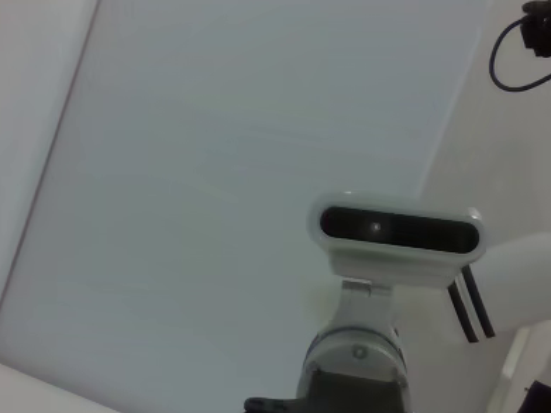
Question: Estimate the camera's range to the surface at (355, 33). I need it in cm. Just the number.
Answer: 88.0

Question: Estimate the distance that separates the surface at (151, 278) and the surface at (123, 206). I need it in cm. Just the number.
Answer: 8.4

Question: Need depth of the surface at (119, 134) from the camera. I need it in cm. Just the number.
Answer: 91.9

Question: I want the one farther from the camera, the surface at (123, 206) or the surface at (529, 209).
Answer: surface at (529, 209)

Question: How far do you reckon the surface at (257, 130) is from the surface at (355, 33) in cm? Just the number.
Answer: 13.7

